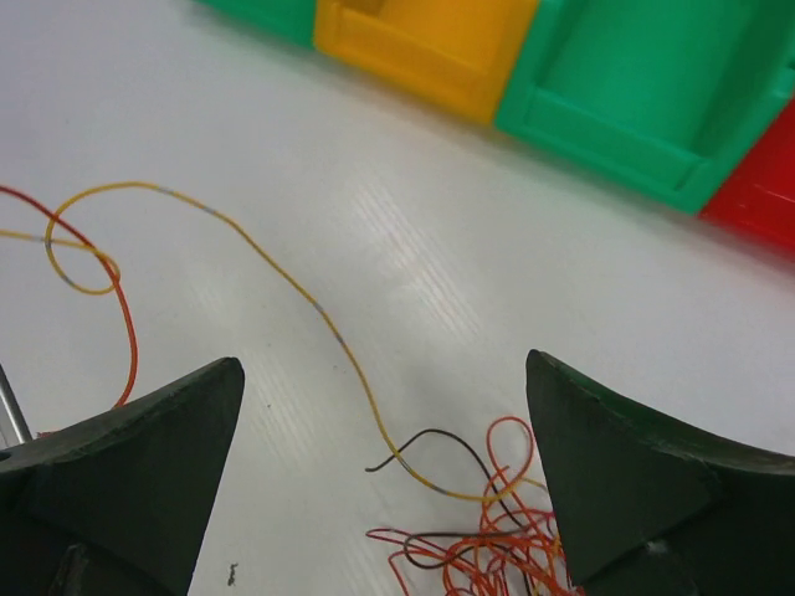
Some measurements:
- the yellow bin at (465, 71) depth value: 10.8 inches
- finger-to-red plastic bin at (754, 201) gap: 8.7 inches
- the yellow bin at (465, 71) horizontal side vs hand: right
